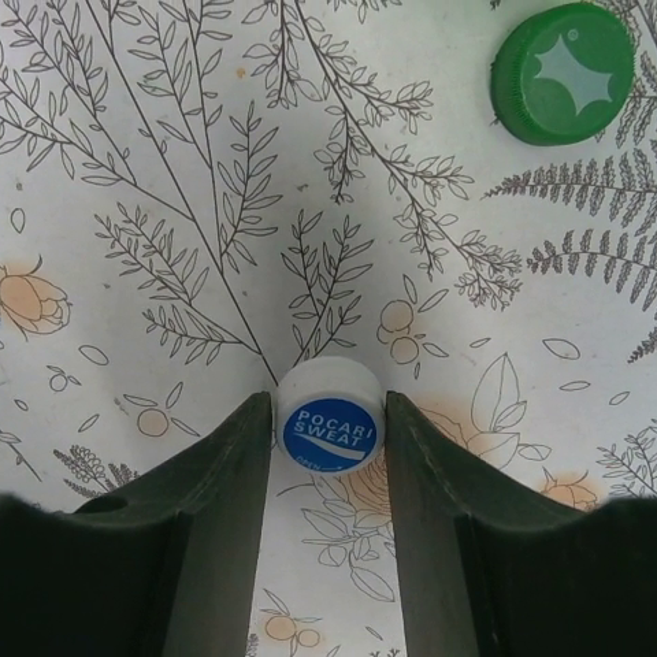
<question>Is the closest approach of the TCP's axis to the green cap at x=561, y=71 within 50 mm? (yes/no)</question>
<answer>No.</answer>
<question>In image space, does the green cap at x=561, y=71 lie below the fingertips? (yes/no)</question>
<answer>No.</answer>
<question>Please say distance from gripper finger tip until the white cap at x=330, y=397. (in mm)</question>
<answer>Around 19 mm to the white cap at x=330, y=397.</answer>
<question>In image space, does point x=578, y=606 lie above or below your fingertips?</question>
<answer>Point x=578, y=606 appears below the fingertips in the photo.</answer>
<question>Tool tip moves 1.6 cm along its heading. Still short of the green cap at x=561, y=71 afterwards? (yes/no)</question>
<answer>Yes.</answer>
